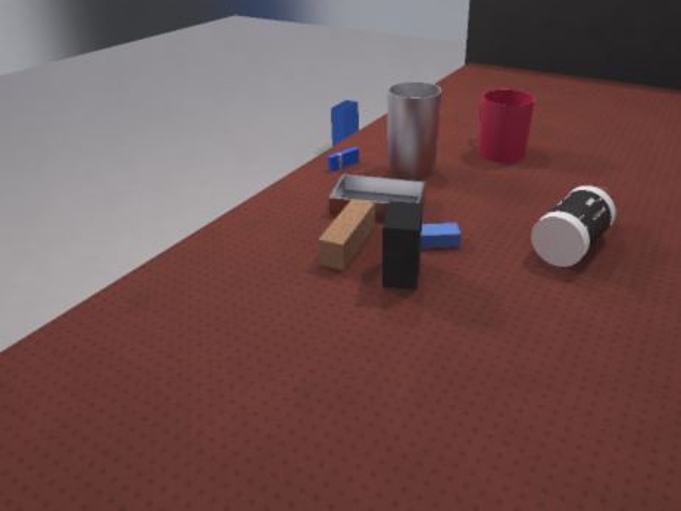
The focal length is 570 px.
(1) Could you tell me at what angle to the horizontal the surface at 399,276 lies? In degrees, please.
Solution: 90
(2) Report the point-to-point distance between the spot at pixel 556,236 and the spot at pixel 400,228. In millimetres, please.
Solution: 194
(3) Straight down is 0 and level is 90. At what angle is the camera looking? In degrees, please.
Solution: 57
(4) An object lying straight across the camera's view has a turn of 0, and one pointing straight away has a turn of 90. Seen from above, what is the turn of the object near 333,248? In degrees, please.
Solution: 67
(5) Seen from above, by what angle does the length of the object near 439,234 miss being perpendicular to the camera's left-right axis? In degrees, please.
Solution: 90
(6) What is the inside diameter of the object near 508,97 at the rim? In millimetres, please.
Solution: 80
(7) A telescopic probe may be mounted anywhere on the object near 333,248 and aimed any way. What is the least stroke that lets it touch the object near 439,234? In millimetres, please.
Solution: 54
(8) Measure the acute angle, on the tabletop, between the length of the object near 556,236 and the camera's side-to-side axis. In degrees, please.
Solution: 48
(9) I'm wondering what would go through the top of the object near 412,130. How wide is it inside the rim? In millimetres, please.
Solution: 77
